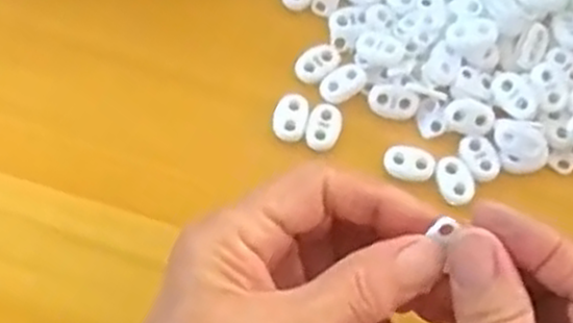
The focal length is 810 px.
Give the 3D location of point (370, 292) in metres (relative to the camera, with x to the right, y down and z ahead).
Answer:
(0.027, 0.042, 0.257)

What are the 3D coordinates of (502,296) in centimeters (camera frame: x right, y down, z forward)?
(6.8, 4.2, 25.4)

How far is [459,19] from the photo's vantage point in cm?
37.6

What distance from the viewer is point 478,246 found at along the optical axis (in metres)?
0.259

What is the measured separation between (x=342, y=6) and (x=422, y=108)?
6.5 cm

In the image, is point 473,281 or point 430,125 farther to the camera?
point 430,125

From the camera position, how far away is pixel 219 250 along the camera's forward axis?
25.7cm

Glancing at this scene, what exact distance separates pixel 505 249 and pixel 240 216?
0.085 metres

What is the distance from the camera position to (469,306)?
0.258 meters

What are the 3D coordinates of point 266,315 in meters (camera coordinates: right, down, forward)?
(-0.006, 0.047, 0.248)

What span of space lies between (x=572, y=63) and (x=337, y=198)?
0.167m

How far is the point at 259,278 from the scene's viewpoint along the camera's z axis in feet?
0.855

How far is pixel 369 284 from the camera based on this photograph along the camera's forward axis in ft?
0.843

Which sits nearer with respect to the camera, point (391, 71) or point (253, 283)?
point (253, 283)

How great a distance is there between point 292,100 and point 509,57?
10.1cm

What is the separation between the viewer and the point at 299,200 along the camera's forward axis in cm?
26.7

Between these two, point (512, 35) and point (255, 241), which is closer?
point (255, 241)

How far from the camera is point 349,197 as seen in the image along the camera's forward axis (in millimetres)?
269

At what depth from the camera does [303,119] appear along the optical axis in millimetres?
369

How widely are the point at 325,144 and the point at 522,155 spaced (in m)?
0.087

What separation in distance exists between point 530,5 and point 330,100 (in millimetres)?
102
